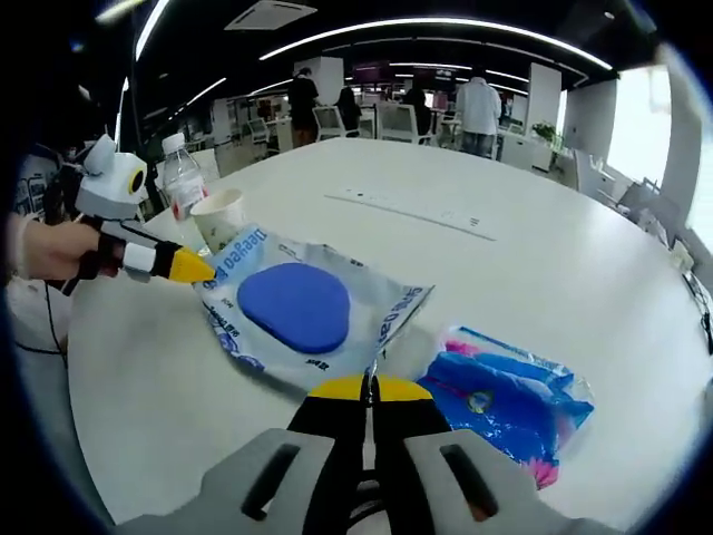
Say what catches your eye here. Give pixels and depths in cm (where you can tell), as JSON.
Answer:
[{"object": "table", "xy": [557, 268], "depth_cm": 24.4}, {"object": "flat white strip", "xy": [407, 208], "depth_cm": 35.8}, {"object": "water bottle", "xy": [182, 184]}, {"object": "blue packet", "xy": [504, 401], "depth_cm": 11.6}, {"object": "paper cup", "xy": [218, 215], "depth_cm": 20.8}]

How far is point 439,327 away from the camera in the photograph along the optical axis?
189 mm

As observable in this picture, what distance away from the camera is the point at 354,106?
2.350 meters

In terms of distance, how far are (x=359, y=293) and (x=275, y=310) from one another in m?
0.068

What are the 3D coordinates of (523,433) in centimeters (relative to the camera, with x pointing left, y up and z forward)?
(-10.3, -10.7, 10.1)

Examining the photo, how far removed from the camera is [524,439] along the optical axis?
0.318ft

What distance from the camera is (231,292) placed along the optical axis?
19.5 centimetres

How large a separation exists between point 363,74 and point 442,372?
3.659 m

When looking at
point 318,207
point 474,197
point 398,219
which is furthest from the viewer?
point 474,197

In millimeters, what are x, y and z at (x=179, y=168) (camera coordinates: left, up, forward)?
(233, 127, 204)

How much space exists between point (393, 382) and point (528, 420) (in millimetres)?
106

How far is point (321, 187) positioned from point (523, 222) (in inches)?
15.13

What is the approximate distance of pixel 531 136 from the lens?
2123 mm

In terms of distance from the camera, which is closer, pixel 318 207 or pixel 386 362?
pixel 386 362

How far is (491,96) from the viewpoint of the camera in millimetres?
1597

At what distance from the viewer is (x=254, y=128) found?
149.88 inches

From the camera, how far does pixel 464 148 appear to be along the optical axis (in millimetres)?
2183

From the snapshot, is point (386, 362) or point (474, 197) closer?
point (386, 362)
